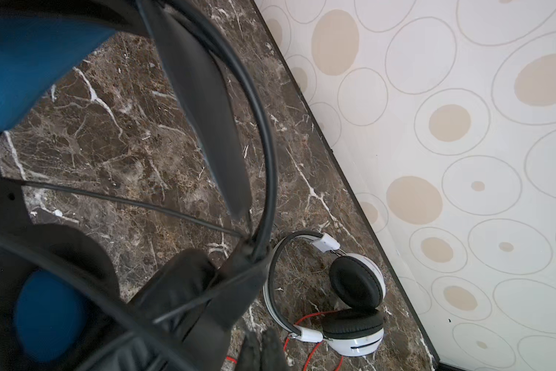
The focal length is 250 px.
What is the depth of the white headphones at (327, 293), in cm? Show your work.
Real size ~ 15.6 cm
Endpoints: (311, 341), (343, 251)
Apparent size = sqrt((343 - 311)**2 + (341 - 251)**2) = 96 px
Distance = focal length * real size / apparent size = 250 * 15.6 / 96 = 40.6 cm
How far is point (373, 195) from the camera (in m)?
0.57
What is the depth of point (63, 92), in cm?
33.3
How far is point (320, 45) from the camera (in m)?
0.51
